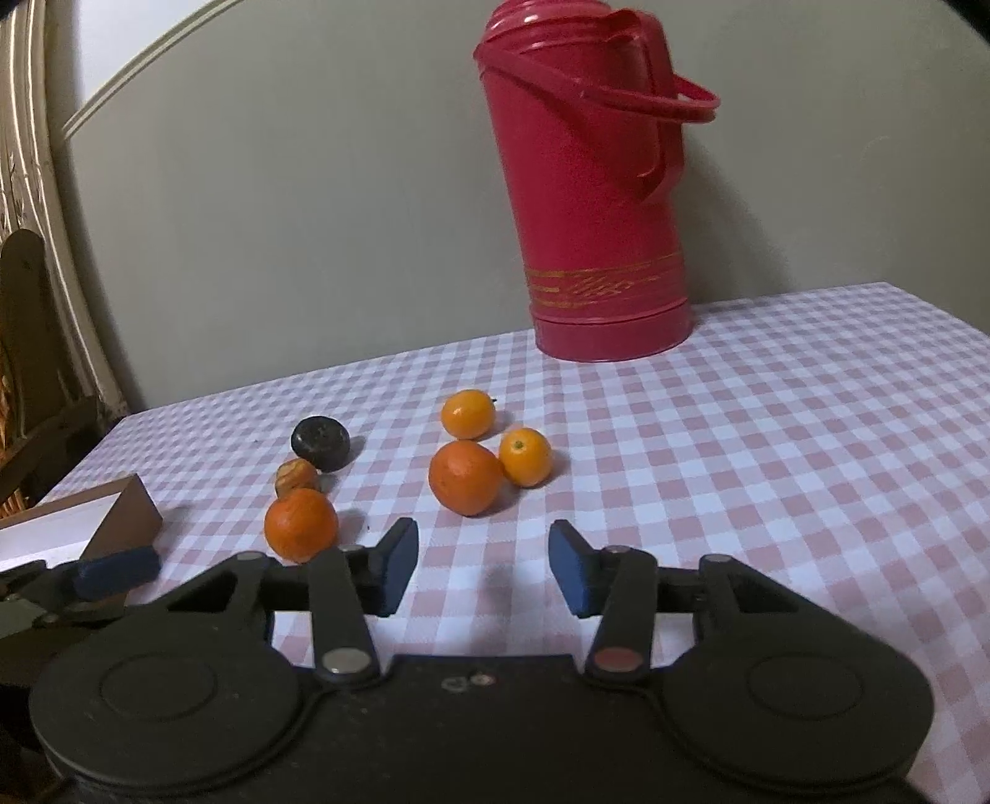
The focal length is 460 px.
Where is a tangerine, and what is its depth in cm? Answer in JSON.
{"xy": [465, 473], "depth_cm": 21.9}
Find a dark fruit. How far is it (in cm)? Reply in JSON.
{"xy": [321, 439], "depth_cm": 30.0}
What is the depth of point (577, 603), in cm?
9.9
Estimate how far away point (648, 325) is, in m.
0.347
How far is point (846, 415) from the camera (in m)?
0.219
